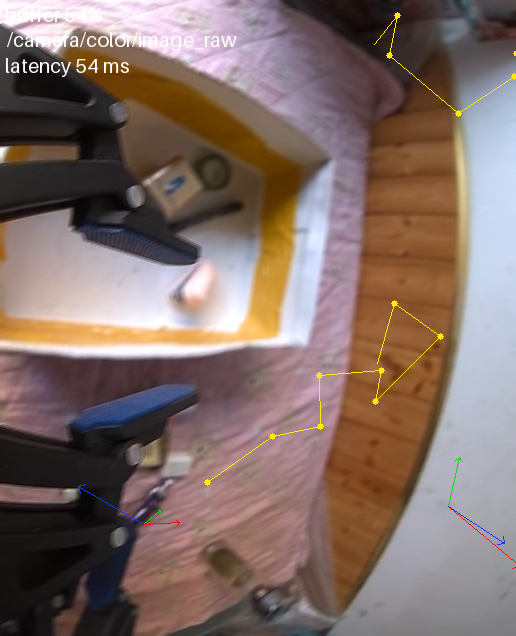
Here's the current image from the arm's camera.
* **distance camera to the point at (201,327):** 36 cm
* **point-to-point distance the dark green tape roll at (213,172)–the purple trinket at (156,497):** 42 cm
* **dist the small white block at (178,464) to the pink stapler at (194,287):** 23 cm
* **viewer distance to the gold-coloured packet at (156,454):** 31 cm
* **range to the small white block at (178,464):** 34 cm
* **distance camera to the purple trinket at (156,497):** 32 cm
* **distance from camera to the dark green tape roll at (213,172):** 32 cm
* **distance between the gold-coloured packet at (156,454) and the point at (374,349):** 46 cm
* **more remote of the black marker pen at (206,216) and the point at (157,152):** the black marker pen at (206,216)
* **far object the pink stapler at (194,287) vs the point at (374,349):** the point at (374,349)
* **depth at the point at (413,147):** 50 cm
